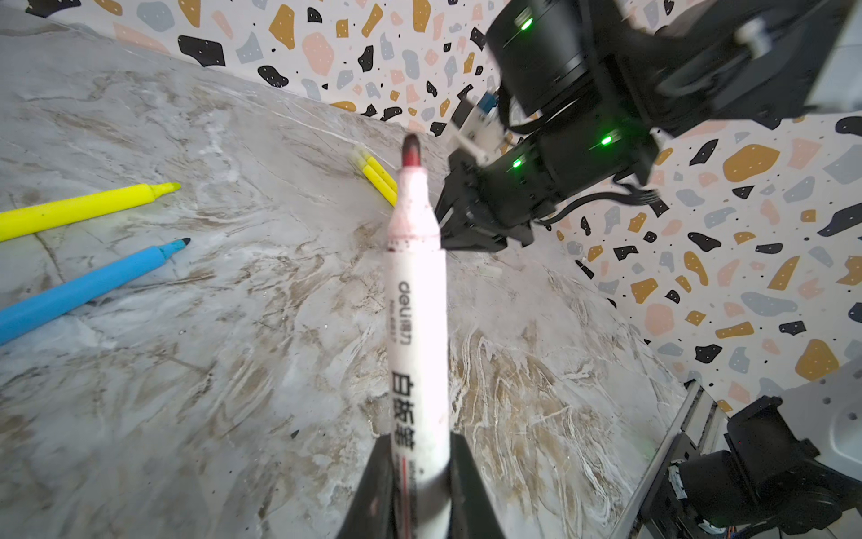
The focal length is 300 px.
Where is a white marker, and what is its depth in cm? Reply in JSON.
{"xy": [417, 405], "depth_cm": 6.6}
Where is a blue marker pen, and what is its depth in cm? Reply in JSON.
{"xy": [70, 290], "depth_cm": 19.1}
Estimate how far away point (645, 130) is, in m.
0.196
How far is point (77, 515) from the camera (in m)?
0.148
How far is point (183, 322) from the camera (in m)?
0.223
